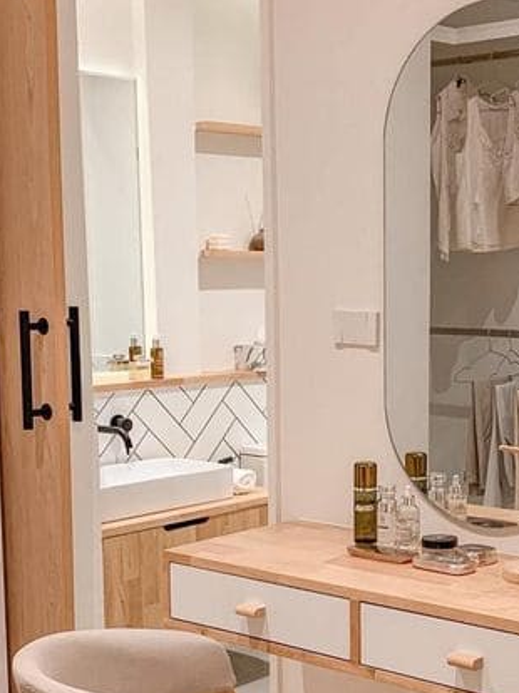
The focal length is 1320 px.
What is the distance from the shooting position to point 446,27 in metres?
2.64

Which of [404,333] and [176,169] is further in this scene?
[176,169]

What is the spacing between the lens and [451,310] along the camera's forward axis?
2671 mm

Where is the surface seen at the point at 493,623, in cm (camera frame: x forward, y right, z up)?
(212, 38, -45)

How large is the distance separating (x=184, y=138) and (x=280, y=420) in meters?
1.78

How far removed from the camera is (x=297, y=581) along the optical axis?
2.43m

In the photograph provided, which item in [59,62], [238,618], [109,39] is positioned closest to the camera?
[238,618]

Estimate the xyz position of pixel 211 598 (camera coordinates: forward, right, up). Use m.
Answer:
(2.60, -0.09, -0.50)

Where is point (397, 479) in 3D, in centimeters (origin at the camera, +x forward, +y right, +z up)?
(276, 29, -28)

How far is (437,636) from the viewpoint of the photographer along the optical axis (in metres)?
2.20

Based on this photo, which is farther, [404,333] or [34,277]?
[34,277]

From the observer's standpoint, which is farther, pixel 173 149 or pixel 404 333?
pixel 173 149

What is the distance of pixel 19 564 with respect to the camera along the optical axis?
11.8ft

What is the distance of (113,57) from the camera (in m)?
4.36

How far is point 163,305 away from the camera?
14.8 feet

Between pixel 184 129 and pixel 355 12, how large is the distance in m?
1.79

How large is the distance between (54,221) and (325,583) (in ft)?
4.80

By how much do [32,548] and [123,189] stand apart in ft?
4.45

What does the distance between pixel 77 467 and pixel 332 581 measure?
1.25m

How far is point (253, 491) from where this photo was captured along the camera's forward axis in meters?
4.32

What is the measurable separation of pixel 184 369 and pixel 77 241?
44.0 inches

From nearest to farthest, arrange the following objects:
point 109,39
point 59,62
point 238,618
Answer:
point 238,618, point 59,62, point 109,39

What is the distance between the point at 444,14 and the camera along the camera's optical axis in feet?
8.69
